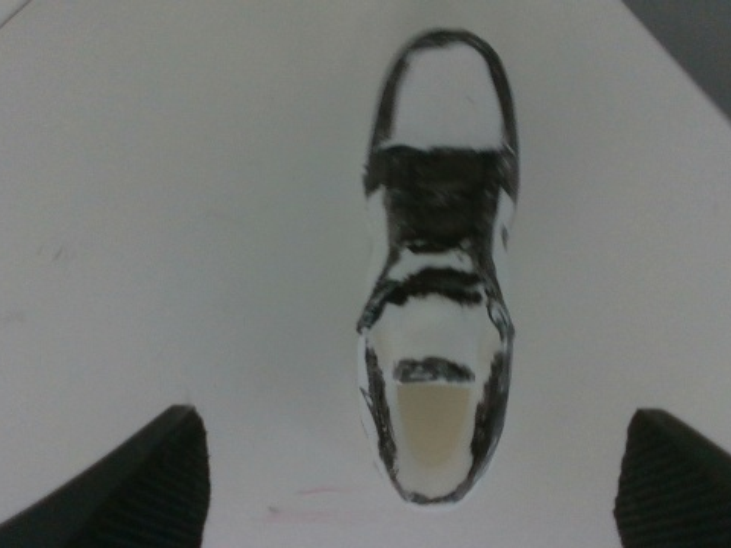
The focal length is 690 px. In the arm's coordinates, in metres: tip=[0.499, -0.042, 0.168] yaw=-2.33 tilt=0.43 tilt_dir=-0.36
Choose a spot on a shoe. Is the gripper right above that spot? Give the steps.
Shoe: pixel (437, 289)
Where the gripper would land: (447, 392)
Offset right in the image ~ -0.003 m
Offset up in the image ~ 0.030 m
Image right, in the arm's axes = (cos(yaw), sin(yaw)) = (cos(-2.33), sin(-2.33)) = (-0.688, -0.725)
Image up, in the arm's axes = (-sin(yaw), cos(yaw)) = (0.725, -0.688)
Move = offset right * image right + offset up * image up = -0.003 * (-0.688, -0.725) + 0.030 * (0.725, -0.688) = (0.024, -0.018) m
New position = tip + move = (0.499, -0.042) + (0.024, -0.018) = (0.523, -0.060) m
Distance to move = sqrt(0.024**2 + (-0.018)**2) = 0.030 m
Lined up (within 0.02 m)? 0.030 >= 0.02, so no
